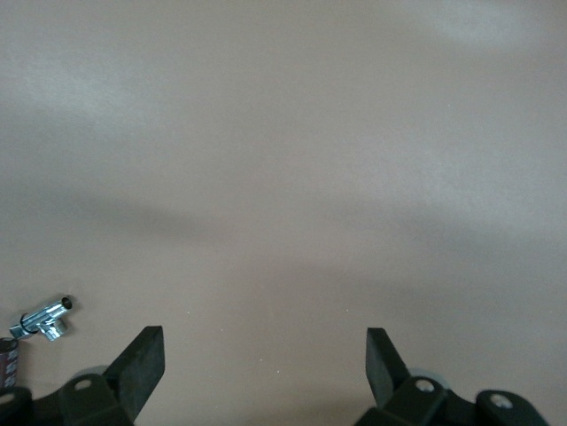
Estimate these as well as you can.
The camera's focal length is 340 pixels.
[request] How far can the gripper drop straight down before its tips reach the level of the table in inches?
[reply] The tips are 8.6 in up.
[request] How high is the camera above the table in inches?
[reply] The camera is at 14.6 in.
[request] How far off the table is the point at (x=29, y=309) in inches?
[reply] It's 0.0 in up.
